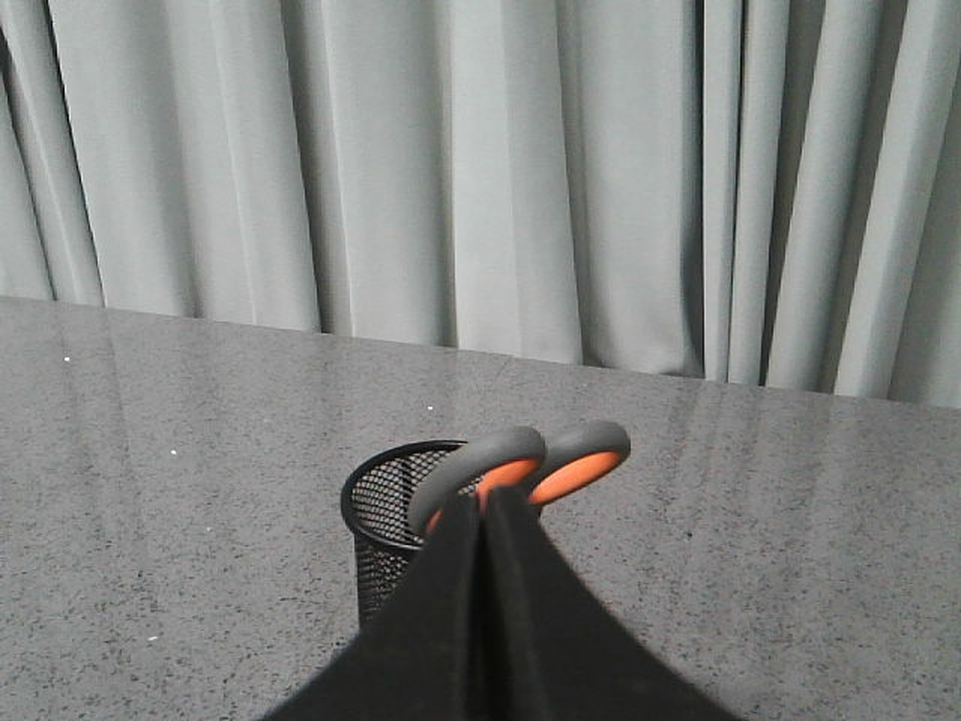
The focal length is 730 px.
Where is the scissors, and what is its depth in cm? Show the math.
Position in the image: (548, 469)
Edge pixels: (414, 493), (630, 442)
Size in pixels = sqrt((630 - 414)^2 + (493 - 442)^2) = 222 px
Physical size: about 7.8 cm
Distance = focal length * physical size / size in pixels = 730 * 7.8 / 222 = 25.6 cm
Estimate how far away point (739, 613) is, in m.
0.393
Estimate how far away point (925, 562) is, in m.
0.435
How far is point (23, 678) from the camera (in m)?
0.346
